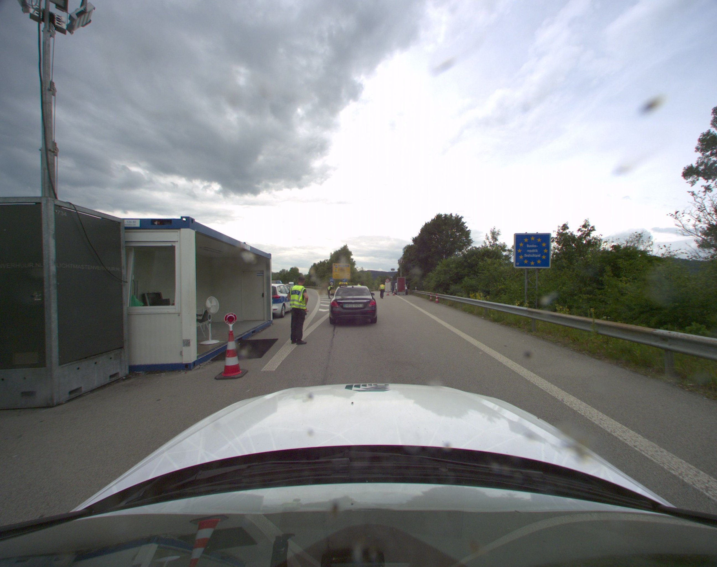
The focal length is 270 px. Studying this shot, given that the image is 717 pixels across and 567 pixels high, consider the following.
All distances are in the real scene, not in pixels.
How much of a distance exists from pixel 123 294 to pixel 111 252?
73 centimetres

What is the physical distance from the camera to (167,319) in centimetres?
495

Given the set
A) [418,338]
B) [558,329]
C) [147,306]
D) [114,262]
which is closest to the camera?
[114,262]

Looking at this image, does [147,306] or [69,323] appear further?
[147,306]

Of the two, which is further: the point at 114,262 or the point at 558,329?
the point at 558,329

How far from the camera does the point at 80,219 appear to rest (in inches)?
154

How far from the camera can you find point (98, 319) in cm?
417

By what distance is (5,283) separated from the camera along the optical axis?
3.48 metres

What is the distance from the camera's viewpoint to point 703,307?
705cm

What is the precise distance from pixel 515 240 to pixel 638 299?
5.53m

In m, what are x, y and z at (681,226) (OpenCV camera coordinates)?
(9.92, -1.70, 8.37)

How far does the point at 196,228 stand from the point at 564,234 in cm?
1393

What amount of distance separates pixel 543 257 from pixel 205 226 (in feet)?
41.2

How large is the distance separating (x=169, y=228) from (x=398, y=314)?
10.3m

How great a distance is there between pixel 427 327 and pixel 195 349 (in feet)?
22.6

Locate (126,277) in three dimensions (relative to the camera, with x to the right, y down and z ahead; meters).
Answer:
(-4.13, -0.07, 4.66)

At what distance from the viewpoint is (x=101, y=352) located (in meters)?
4.19

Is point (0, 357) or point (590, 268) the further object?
point (590, 268)

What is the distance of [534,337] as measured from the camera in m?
7.43

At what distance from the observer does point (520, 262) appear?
11666 millimetres

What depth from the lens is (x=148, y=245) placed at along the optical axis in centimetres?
497

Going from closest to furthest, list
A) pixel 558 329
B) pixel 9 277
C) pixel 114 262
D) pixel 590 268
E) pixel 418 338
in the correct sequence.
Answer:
pixel 9 277 < pixel 114 262 < pixel 418 338 < pixel 558 329 < pixel 590 268

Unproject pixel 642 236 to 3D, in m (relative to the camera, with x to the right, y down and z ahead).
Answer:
(11.58, -1.88, 11.13)
